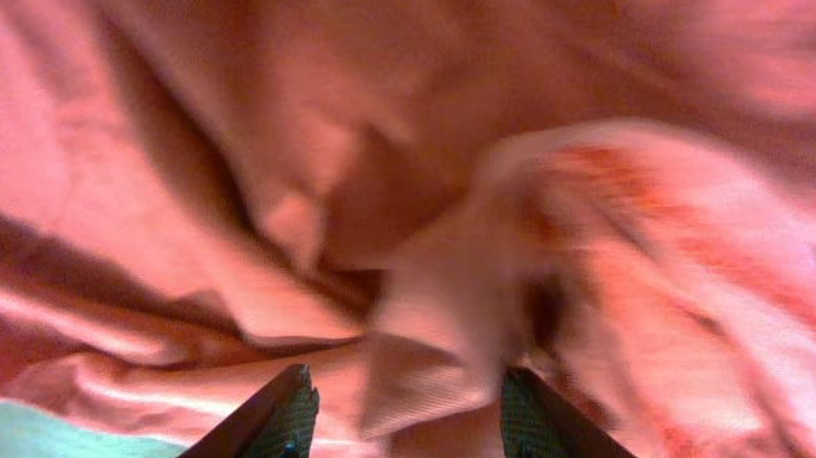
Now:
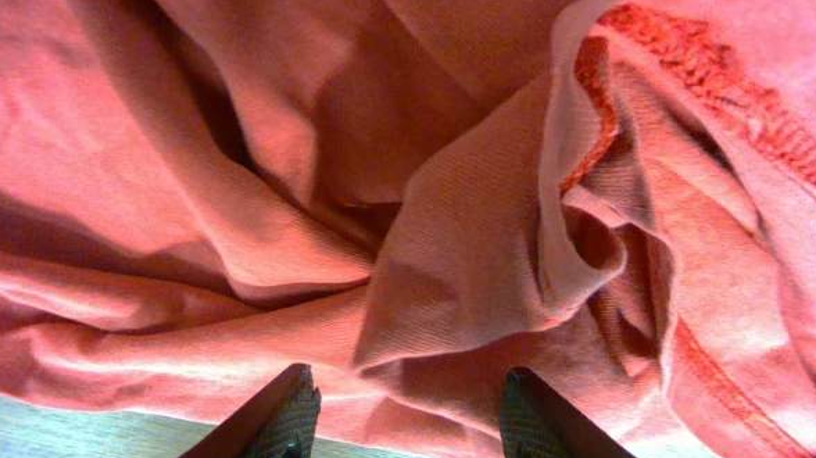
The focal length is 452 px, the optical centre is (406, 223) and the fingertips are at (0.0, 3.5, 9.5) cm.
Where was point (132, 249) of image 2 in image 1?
[162, 294]
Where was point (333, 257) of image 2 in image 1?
[327, 317]
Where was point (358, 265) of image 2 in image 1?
[349, 325]
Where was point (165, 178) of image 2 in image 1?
[191, 237]
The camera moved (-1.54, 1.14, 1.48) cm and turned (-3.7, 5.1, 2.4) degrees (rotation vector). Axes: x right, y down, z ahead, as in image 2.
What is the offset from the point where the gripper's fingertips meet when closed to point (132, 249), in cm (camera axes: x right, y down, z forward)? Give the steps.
Match in image 1: (162, 294)
Lens distortion: small
Without the rotation = (162, 294) rotated by (3.7, -5.1, -2.4) degrees = (113, 279)
Shift in y = 279 - 249 = 30 px
Pixels from centre = 279 - 223 = 56 px
Depth = (focal length * move down - pixels from centre * move ahead) / shift = (452 * 1.14 - 56 * 1.48) / 30 = (515.28 - 82.88) / 30 = 432.4 / 30 = 14.4 cm
Right of the camera = (x - centre x) * depth / focal length = (132 - 406) * 14.4 / 452 = -8.7 cm
Down from the camera = (y - centre y) * depth / focal length = (249 - 223) * 14.4 / 452 = 0.8 cm
From the fingertips = (right, down, depth) - fingertips = (-8.7, 0.8, 14.4) - (0.0, 3.5, 9.5) = (-8.7, -2.7, 4.9) cm
Between the fingers? no
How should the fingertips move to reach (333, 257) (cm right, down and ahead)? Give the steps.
Match in image 1: (327, 317)
Lens distortion: small
Without the rotation = (327, 317) rotated by (3.7, -5.1, -2.4) degrees = (289, 292)
Shift in x = 289 - 333 = -44 px
Pixels from centre = 289 - 406 = -117 px
Depth = (focal length * move right - pixels from centre * move ahead) / shift = (452 * (-1.54) - (-117) * 1.48) / (-44) = (-696.08 - (-173.16)) / (-44) = -522.92 / (-44) = 11.9 cm
Right of the camera = (x - centre x) * depth / focal length = (333 - 406) * 11.9 / 452 = -1.9 cm
Down from the camera = (y - centre y) * depth / focal length = (257 - 223) * 11.9 / 452 = 0.9 cm
From the fingertips = (right, down, depth) - fingertips = (-1.9, 0.9, 11.9) - (0.0, 3.5, 9.5) = (-1.9, -2.6, 2.4) cm
Between the fingers? no
